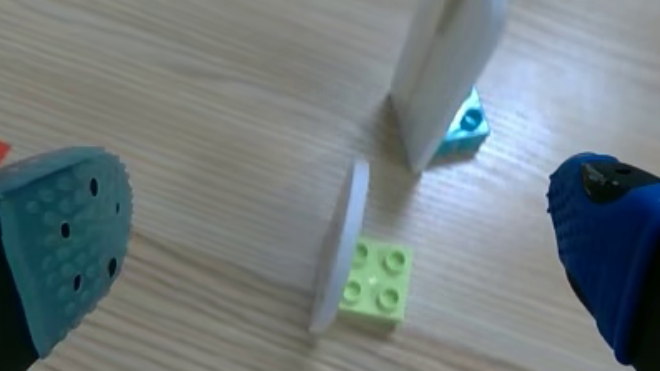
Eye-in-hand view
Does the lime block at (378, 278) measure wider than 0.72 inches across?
Yes
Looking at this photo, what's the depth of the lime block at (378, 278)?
~11.6 inches
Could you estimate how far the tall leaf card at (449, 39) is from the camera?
~9.9 inches
